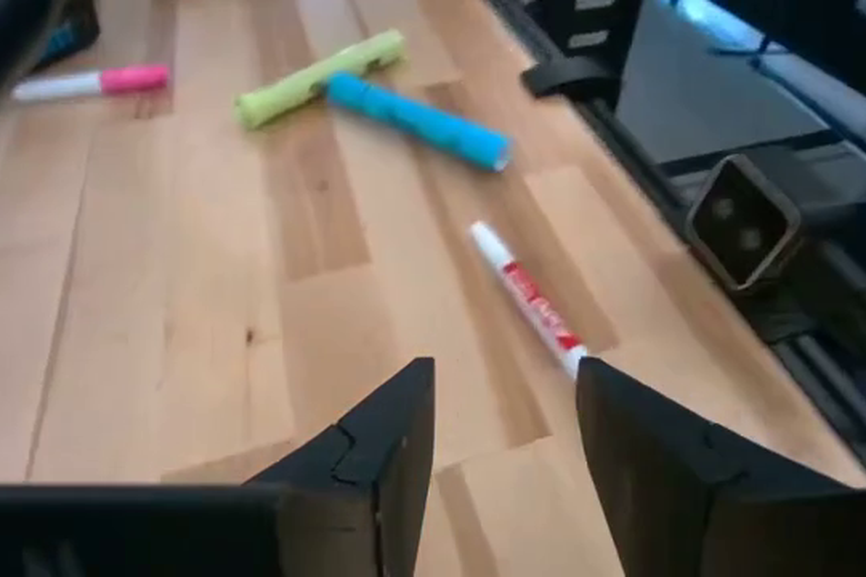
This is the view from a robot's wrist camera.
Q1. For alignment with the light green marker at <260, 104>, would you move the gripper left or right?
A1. left

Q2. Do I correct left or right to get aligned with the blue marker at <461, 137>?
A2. left

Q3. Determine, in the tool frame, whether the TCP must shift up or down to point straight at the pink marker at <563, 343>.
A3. down

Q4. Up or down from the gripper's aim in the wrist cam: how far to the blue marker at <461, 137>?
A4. 4.0 cm up

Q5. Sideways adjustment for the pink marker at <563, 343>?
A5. 2.9 cm to the right

